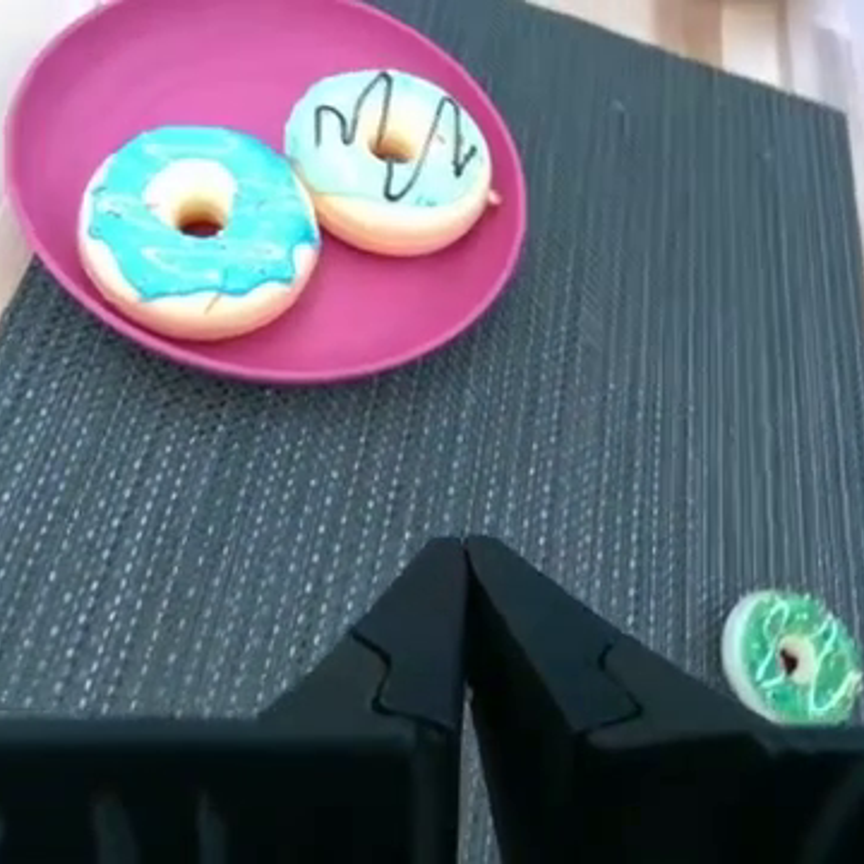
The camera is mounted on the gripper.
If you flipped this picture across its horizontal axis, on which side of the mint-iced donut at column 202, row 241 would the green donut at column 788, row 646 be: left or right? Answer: Right
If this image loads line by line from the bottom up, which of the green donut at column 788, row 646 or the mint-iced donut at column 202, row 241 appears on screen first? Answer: The green donut
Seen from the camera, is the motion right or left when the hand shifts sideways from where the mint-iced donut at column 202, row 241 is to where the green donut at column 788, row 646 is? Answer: Right
